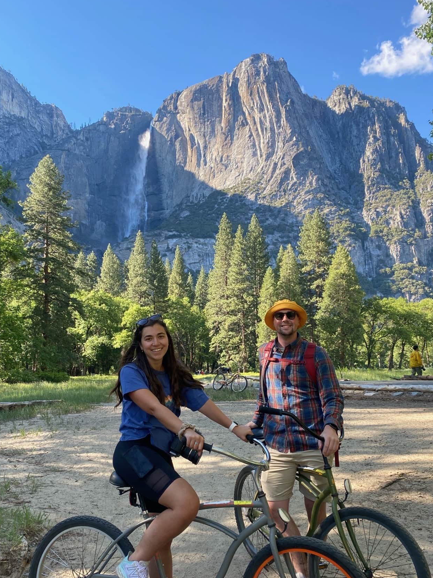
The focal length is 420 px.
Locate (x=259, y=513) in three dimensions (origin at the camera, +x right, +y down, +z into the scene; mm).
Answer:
(339, 1778, 3226)

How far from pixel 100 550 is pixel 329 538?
1546 millimetres

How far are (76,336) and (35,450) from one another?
4370 cm

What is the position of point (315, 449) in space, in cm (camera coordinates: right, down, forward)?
(72, 117, 300)

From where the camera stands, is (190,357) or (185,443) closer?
(185,443)

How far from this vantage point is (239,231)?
2151 inches

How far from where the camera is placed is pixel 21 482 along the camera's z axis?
5.77 meters

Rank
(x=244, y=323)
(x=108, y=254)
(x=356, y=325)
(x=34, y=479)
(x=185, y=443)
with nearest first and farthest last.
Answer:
(x=185, y=443)
(x=34, y=479)
(x=356, y=325)
(x=244, y=323)
(x=108, y=254)

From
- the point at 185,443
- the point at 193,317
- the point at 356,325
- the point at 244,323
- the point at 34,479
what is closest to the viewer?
the point at 185,443

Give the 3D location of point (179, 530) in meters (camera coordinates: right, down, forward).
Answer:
(-0.22, 1.40, 2.34)

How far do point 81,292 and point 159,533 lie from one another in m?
51.8

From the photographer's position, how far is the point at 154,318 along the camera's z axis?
2851 mm

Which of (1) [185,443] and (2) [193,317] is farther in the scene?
(2) [193,317]

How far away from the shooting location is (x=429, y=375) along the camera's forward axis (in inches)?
1060

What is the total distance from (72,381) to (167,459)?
26.7 m

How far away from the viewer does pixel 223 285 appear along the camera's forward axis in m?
58.6

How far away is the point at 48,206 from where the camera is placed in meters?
32.9

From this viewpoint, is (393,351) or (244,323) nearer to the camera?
(244,323)

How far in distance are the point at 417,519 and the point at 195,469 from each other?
11.9ft

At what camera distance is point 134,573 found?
91.5 inches

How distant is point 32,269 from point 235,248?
97.4 feet

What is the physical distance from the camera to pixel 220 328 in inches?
2017

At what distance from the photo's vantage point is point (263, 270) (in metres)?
55.1
